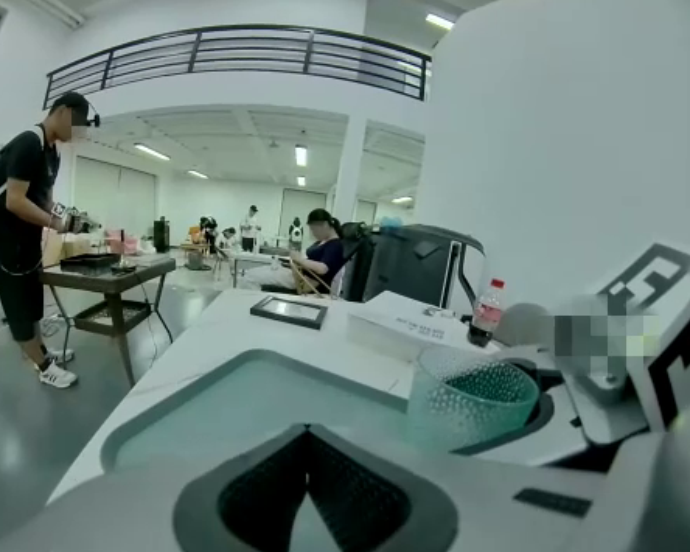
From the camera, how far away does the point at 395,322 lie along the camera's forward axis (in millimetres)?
433

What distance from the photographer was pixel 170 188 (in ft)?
15.06

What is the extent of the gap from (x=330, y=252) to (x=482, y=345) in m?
1.35

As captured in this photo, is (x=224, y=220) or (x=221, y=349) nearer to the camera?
(x=221, y=349)

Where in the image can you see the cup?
(474, 397)

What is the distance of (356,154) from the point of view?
8.769 ft

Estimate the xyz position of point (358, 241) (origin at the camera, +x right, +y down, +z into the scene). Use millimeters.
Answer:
(109, -279, 1940)

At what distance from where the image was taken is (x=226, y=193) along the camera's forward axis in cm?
487.2

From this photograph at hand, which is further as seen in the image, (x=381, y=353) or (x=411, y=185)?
(x=411, y=185)

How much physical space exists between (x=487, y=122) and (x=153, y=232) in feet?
22.43

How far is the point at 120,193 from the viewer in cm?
382.0

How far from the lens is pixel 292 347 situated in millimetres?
363

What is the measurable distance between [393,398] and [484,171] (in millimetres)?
2105

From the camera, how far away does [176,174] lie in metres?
4.57

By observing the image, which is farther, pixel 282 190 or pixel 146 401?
pixel 282 190

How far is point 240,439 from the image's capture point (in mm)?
167

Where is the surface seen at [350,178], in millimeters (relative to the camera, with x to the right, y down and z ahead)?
(83, -1149, 2733)

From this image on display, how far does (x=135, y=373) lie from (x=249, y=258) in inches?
75.11
